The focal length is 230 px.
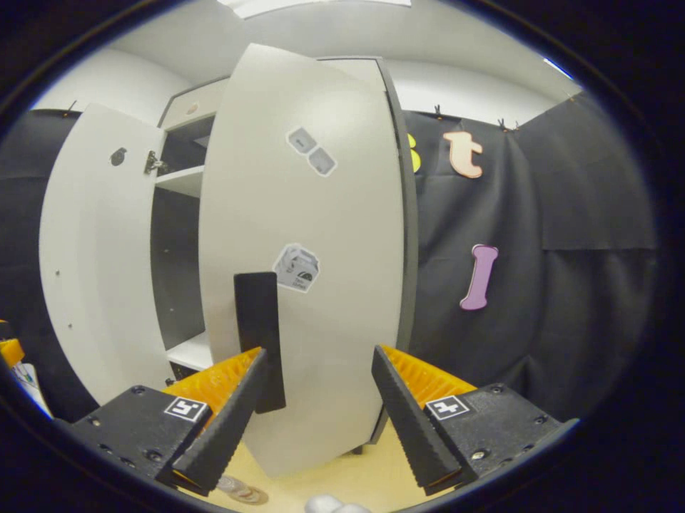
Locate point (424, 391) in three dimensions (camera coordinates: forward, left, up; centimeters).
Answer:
(8.9, -4.4, -7.5)

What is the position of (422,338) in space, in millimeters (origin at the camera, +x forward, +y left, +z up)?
(793, -320, -353)

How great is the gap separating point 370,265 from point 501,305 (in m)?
0.82

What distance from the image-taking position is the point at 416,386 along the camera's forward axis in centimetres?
9.5

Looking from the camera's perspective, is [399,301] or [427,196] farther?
[427,196]

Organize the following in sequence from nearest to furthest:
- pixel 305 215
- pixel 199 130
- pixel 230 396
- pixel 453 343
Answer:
pixel 230 396 < pixel 305 215 < pixel 199 130 < pixel 453 343

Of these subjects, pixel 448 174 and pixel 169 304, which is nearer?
pixel 169 304

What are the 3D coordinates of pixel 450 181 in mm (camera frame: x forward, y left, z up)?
(802, -447, 342)

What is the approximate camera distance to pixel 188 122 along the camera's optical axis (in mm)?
322

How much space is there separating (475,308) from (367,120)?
838 millimetres

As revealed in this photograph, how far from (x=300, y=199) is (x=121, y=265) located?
35.6 cm

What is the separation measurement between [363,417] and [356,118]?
22.01 inches

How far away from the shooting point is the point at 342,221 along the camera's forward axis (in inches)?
11.00

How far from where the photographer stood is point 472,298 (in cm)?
78.2

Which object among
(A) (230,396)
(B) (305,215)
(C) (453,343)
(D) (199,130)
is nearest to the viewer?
(A) (230,396)

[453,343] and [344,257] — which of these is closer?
[344,257]

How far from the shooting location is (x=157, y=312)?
1.145 feet

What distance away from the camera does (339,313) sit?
11.22 inches

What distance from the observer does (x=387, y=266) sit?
0.30 metres

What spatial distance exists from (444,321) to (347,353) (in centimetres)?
64.6

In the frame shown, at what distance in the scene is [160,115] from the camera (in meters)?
0.29

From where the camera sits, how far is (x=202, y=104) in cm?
30.8

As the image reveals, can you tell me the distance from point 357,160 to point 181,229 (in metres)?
0.44
